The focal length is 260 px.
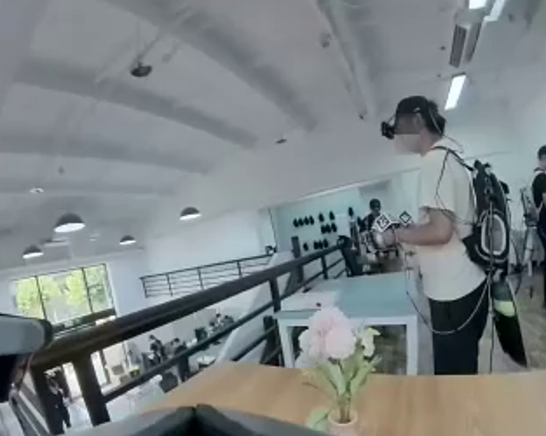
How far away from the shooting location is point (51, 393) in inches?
17.87

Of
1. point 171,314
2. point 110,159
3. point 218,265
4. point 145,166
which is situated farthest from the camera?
point 218,265

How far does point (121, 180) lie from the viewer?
570.9 centimetres

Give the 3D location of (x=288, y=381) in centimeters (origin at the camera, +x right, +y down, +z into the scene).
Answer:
(7.0, 48.6, 71.9)

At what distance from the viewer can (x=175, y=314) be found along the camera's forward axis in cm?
95.3

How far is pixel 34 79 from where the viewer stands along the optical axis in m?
2.210

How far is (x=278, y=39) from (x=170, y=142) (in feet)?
9.963

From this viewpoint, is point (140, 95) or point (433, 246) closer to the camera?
point (433, 246)

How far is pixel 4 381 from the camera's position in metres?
0.123

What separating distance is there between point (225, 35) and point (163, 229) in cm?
523.6

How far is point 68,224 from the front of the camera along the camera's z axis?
3.448 m

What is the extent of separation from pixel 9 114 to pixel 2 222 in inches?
135.82

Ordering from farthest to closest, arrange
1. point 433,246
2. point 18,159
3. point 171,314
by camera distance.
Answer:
point 18,159
point 433,246
point 171,314

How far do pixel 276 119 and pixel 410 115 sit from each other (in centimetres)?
479.9

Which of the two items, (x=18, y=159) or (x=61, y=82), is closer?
(x=61, y=82)

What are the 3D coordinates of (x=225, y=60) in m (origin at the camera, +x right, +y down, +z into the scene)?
(-0.496, -2.029, 3.239)

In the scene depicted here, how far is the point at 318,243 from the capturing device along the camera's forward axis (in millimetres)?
6625

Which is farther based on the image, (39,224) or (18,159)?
(39,224)

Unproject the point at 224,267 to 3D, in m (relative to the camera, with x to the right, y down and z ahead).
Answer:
(-1.191, 1.223, 6.440)

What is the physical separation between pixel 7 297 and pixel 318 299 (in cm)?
711.1

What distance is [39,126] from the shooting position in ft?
9.722

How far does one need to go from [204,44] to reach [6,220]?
5.685 metres

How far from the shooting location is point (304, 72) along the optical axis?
412.1 cm
